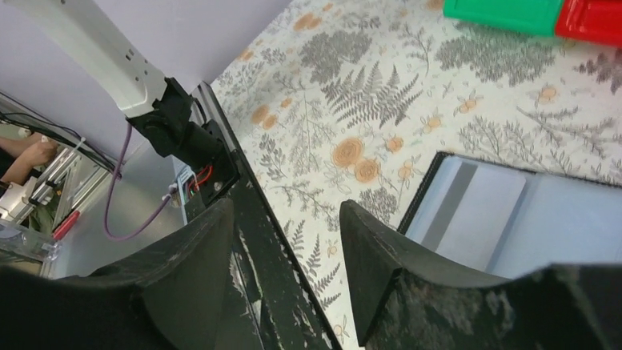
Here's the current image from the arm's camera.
**Question:** how far r the fingers from the red bin at (592, 12)
[mm]
**Answer:** The distance from the fingertips to the red bin at (592, 12) is 287 millimetres.

